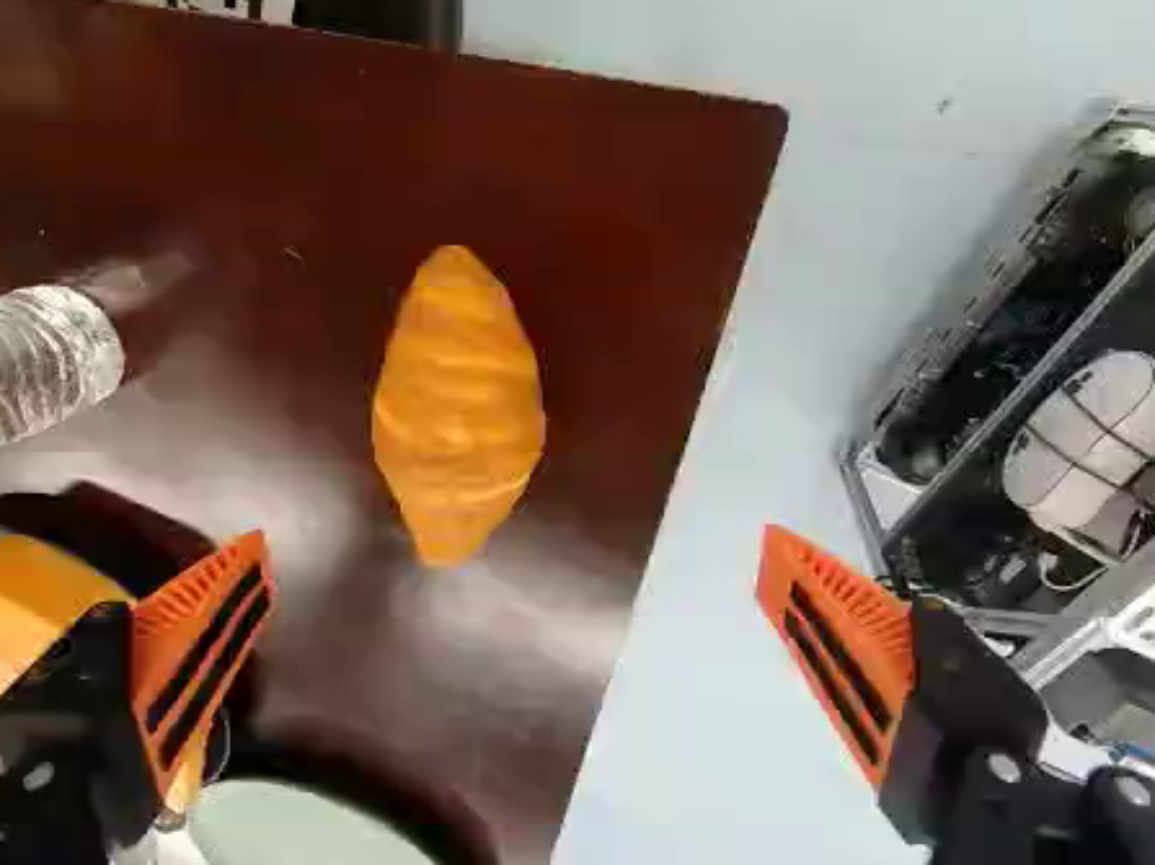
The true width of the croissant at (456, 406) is 7 centimeters.
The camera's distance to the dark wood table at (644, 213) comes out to 22 centimeters.
